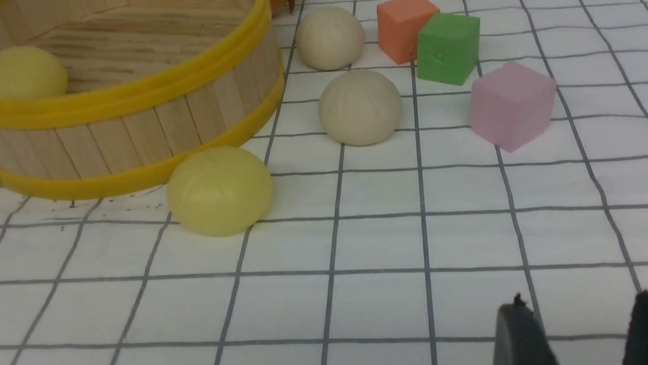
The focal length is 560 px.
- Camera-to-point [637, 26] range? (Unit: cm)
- 41.6 cm.
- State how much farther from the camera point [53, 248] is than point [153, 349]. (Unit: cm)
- 6.0 cm.
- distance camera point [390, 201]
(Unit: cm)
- 30.4 cm.
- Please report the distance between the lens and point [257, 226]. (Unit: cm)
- 30.8 cm.
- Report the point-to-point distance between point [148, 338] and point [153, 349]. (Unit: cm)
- 0.7 cm.
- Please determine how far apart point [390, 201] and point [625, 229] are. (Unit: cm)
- 11.9 cm.
